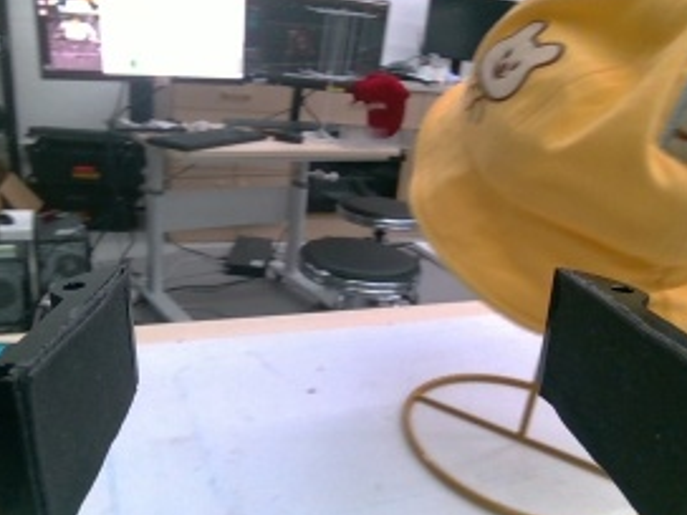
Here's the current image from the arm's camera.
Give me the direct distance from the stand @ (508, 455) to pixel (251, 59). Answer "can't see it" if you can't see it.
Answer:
approximately 1.75 m
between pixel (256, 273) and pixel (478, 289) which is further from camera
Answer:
pixel (256, 273)
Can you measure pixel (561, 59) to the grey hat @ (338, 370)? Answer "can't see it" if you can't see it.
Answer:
can't see it
